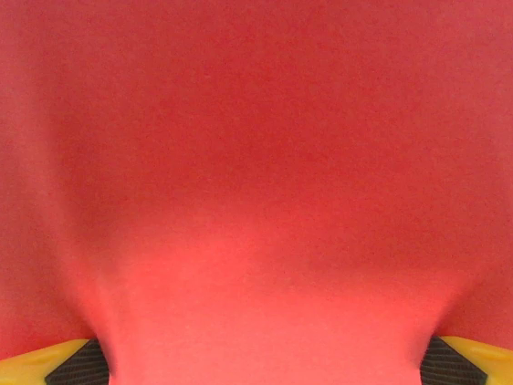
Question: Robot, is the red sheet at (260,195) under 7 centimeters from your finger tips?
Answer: Yes

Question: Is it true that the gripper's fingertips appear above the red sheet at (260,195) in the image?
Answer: No

